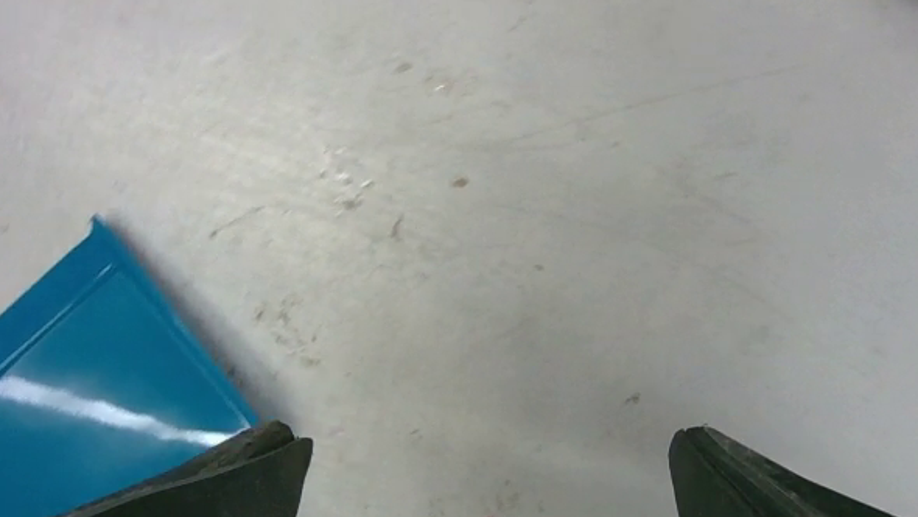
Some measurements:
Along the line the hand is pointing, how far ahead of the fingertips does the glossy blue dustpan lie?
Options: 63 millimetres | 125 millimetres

63 millimetres

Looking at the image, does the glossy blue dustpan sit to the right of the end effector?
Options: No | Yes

No

